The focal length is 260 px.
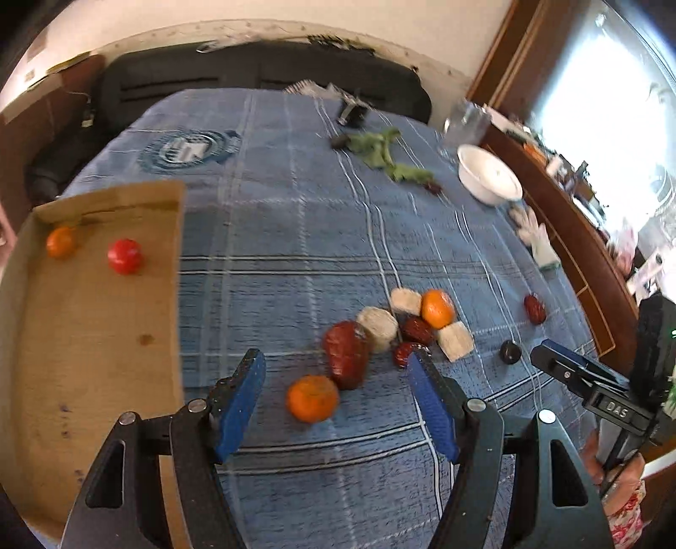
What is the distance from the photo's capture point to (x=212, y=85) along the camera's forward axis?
0.855 metres

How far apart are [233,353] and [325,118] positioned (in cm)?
47.9

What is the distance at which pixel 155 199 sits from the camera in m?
0.193

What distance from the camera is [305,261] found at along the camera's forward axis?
23.3 centimetres

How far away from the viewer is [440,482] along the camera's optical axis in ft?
0.475

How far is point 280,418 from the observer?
6.01 inches

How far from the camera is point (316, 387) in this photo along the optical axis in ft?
0.490

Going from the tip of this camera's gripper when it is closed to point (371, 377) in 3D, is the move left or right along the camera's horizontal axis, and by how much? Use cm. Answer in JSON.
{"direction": "right", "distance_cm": 2.6}

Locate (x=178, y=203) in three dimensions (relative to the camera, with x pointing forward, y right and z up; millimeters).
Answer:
(209, -153, 78)

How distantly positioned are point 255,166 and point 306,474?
12.98 inches

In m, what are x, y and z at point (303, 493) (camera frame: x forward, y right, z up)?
(0.126, -0.022, -0.134)

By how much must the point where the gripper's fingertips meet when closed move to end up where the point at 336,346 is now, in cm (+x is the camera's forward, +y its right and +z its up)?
(3.9, 0.0, -0.6)

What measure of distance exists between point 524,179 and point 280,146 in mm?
865

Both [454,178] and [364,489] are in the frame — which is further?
[454,178]

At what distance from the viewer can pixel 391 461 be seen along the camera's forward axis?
15.1 cm

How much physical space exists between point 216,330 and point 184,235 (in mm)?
103

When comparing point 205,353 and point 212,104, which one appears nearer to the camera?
point 205,353

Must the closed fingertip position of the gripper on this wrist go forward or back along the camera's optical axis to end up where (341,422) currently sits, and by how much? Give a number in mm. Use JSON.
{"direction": "forward", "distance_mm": 31}

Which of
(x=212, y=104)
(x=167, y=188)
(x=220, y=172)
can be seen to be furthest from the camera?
(x=212, y=104)

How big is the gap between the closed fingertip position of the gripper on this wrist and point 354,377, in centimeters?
4.5

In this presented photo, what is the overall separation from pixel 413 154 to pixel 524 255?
0.280 m

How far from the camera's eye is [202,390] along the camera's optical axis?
14.8 centimetres

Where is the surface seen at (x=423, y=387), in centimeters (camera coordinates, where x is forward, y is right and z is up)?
(9.0, 3.3, -3.9)

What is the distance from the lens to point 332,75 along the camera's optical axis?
3.107ft

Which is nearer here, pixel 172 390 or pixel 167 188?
pixel 172 390

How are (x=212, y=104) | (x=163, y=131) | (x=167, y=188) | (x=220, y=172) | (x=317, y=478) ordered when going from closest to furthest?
(x=317, y=478) < (x=167, y=188) < (x=220, y=172) < (x=163, y=131) < (x=212, y=104)
